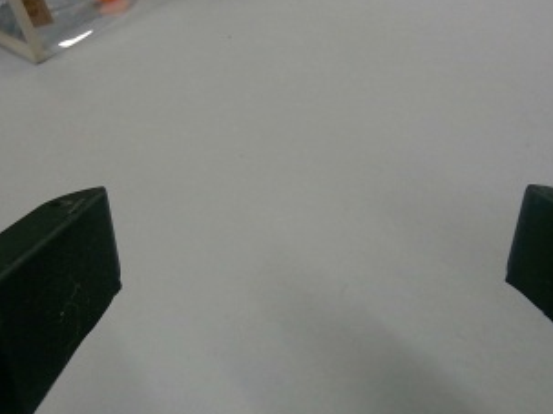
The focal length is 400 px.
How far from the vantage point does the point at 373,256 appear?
0.17 meters

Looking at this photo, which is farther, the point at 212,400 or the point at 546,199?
the point at 212,400

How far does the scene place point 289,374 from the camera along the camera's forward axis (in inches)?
5.54

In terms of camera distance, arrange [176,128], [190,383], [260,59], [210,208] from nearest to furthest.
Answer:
[190,383] → [210,208] → [176,128] → [260,59]

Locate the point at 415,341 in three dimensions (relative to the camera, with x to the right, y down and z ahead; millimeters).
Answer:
(49, 48, 140)

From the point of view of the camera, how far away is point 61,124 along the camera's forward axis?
0.28m

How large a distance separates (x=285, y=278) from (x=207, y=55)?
220 millimetres

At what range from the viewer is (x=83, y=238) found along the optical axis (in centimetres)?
7.6

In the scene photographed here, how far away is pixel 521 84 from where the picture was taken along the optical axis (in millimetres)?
223

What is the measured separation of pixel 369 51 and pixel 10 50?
35.5 centimetres

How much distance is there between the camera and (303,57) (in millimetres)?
288

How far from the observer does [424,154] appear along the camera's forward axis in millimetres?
201

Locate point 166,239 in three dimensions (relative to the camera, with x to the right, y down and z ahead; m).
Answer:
(-0.053, 0.016, 0.194)

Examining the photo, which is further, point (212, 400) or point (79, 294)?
point (212, 400)

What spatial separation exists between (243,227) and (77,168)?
0.12m

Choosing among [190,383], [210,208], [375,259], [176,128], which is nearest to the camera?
[190,383]

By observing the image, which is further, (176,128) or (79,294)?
(176,128)

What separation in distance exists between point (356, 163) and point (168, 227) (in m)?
0.10

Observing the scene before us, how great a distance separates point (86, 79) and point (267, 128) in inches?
7.16

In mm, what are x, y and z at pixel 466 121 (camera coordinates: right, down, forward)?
(103, -46, 212)

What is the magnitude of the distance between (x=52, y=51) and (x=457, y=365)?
1.373 ft

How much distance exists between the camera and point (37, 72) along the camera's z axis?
1.158 feet

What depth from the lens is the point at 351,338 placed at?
145 mm
